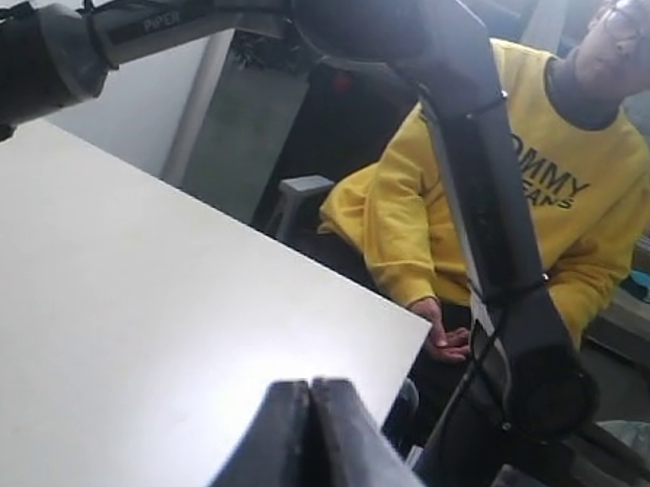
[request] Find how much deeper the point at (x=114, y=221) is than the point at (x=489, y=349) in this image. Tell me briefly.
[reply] Around 0.29 meters deeper.
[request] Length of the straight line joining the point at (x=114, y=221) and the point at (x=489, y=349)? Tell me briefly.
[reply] Somewhere around 0.48 meters.
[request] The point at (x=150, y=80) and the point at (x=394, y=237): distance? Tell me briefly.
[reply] 0.61 meters
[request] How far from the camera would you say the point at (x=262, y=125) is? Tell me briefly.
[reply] Depth: 2.56 meters.
